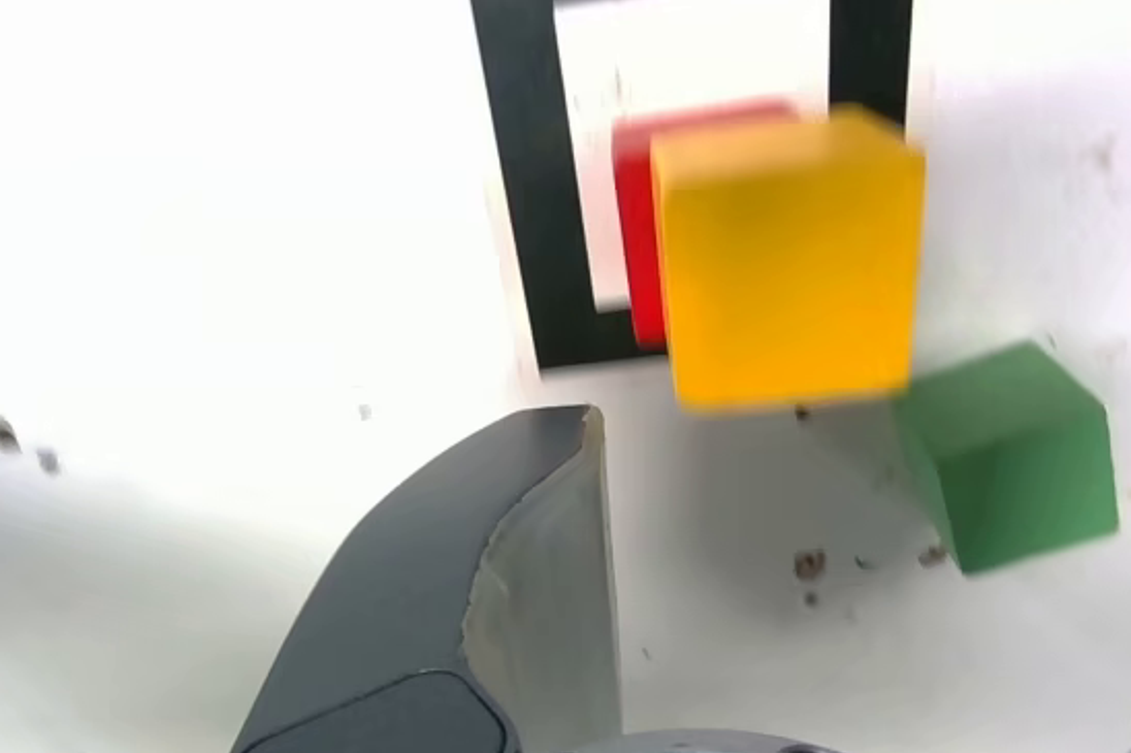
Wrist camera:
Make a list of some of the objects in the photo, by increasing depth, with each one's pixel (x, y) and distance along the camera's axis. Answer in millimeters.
- yellow cube: [789, 250], 123 mm
- red cube: [632, 168], 159 mm
- green cube: [1006, 452], 189 mm

